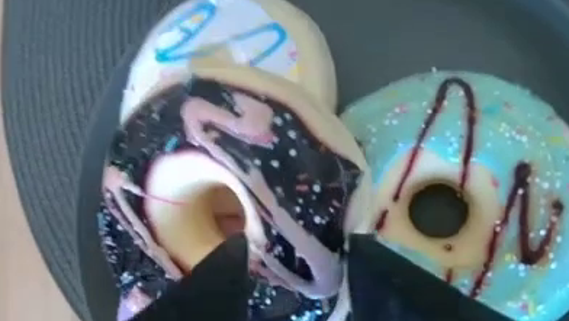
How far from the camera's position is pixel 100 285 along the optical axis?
0.191 m

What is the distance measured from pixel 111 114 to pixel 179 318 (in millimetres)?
141

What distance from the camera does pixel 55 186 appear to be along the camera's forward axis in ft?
0.725

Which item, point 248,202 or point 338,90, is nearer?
point 248,202

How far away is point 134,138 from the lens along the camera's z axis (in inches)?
4.58

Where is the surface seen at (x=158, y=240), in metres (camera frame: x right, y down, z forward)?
(-0.032, 0.020, 0.117)

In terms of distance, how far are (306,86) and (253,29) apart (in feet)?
0.093

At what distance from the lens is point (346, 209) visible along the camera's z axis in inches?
4.06

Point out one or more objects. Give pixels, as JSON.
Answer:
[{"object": "chocolate sprinkled donut", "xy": [222, 224]}]

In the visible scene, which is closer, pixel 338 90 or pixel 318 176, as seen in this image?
pixel 318 176

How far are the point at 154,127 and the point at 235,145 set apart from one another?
0.023 m

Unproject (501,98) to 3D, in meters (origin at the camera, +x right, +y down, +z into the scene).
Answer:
(0.059, -0.017, 0.134)

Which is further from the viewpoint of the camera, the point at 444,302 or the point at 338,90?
the point at 338,90

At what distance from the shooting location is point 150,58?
170 millimetres

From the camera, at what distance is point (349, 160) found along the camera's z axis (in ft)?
0.348

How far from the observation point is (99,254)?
192 millimetres

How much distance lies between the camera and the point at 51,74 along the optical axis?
0.232 meters

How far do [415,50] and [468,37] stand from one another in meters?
0.017
